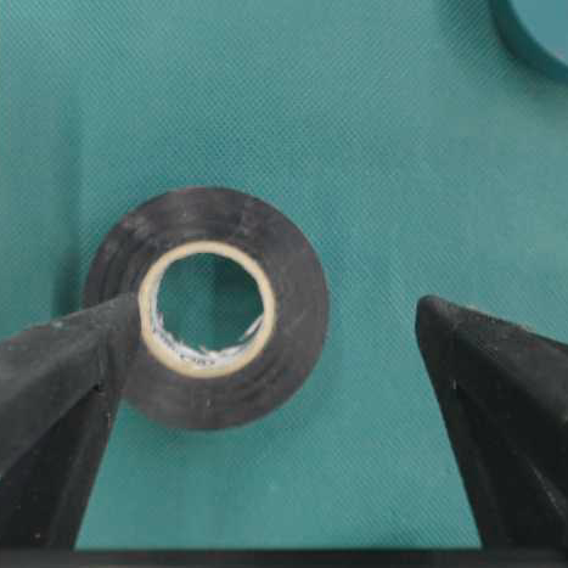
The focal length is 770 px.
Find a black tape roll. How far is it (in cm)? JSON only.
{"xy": [184, 388], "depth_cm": 21.4}
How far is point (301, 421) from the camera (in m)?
0.234
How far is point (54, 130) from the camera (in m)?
0.226
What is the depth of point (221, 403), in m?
0.214
